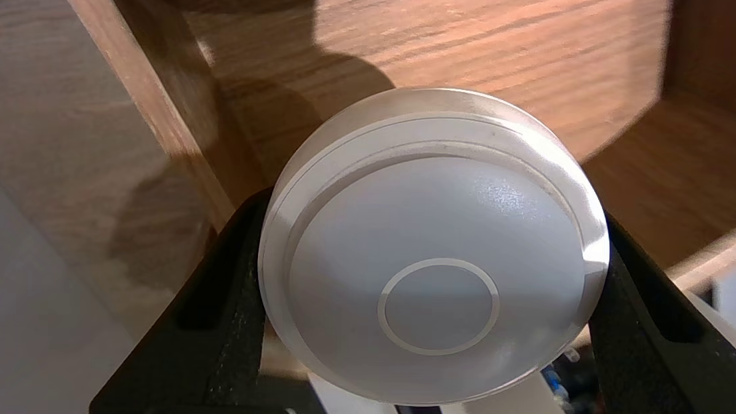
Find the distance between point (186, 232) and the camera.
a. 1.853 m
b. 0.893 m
b.
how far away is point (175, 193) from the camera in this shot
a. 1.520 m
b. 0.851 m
b.
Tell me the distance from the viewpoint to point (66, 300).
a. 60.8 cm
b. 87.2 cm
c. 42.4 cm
b.
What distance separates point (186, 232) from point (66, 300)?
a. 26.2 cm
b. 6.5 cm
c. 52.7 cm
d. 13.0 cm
a.
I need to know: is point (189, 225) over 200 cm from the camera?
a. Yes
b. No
b.
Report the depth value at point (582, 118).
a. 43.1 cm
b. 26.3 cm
b.
